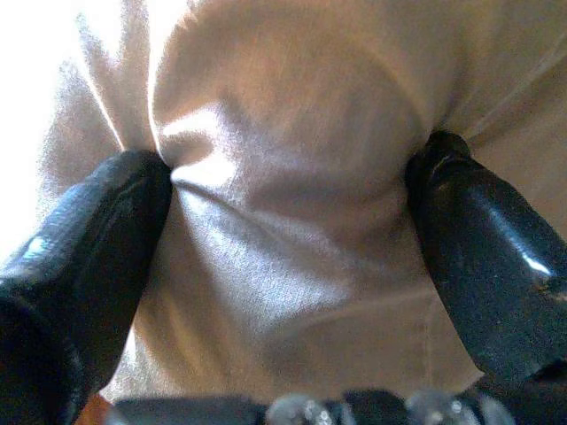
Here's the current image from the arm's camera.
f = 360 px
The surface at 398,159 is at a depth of seventy-eight millimetres.
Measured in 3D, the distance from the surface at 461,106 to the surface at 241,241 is fifty-seven millimetres.
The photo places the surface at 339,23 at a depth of sixty-two millimetres.
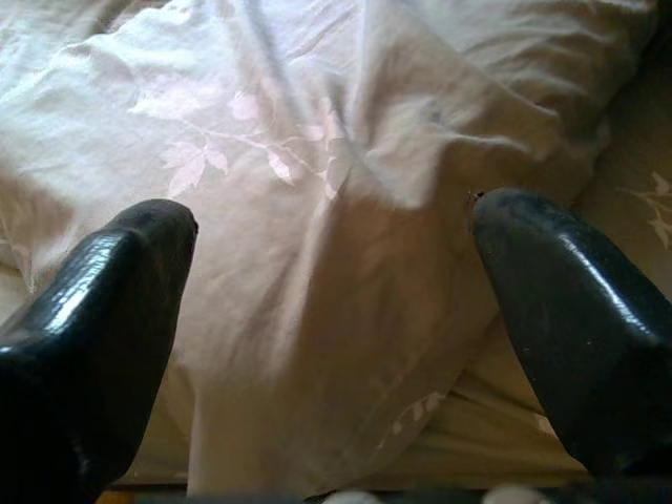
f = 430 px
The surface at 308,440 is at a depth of one hundred eighty-three millimetres.
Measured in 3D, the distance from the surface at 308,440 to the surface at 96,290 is one hundred forty-seven millimetres.
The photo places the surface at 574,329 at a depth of sixty-six millimetres.
